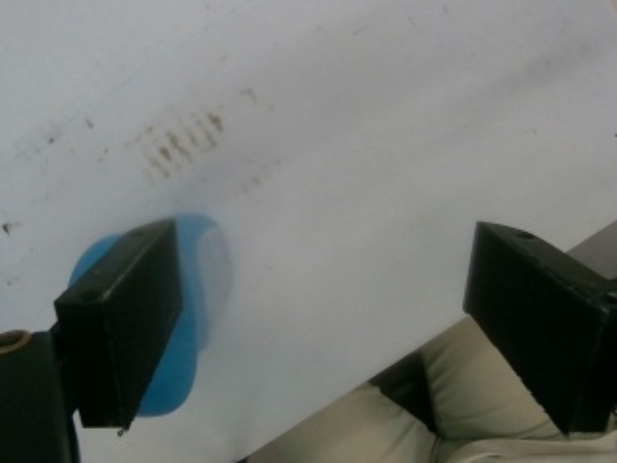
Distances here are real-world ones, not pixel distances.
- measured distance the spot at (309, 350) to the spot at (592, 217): 0.249m
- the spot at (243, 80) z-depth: 0.312m
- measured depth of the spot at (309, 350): 0.333m
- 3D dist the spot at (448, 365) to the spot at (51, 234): 0.439m
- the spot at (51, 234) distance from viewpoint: 0.308m
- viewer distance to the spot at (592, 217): 0.345m
